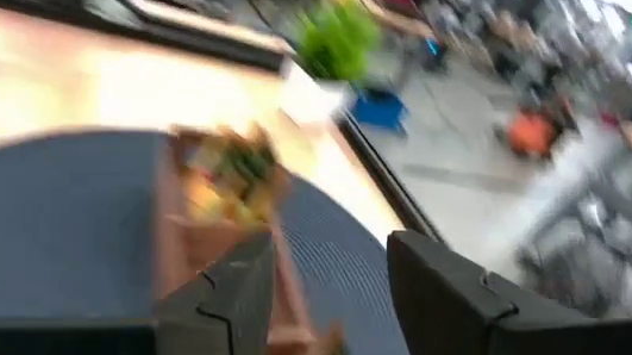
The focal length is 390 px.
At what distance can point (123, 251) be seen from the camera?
10.02 inches

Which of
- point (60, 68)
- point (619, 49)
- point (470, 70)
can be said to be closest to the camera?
point (60, 68)

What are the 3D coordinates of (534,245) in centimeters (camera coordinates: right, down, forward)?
(127.3, 39.9, 231.8)

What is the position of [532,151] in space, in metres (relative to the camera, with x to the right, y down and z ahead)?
(1.864, -0.223, 3.421)

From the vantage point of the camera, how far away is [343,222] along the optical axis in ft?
1.25

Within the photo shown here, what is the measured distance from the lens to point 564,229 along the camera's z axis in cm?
233.7

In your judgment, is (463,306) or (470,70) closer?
(463,306)

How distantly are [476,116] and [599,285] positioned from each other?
2.77 m

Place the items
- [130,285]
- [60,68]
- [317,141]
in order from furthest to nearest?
[317,141] → [60,68] → [130,285]

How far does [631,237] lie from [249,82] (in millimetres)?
2421

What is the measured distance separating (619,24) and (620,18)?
57 mm

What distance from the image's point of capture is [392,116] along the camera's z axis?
2.79 meters

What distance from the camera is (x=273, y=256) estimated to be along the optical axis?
99 mm

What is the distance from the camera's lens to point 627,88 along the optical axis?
12.852 ft

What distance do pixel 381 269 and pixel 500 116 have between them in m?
4.27

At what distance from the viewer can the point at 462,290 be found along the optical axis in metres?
0.07

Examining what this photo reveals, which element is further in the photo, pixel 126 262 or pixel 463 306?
pixel 126 262

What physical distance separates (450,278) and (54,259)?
0.25 metres

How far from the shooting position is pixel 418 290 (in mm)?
86

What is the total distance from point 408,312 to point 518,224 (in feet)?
8.91

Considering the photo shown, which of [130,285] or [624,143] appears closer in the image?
[130,285]

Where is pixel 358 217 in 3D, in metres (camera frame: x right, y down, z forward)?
(0.043, 0.041, 0.399)

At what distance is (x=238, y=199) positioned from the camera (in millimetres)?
254
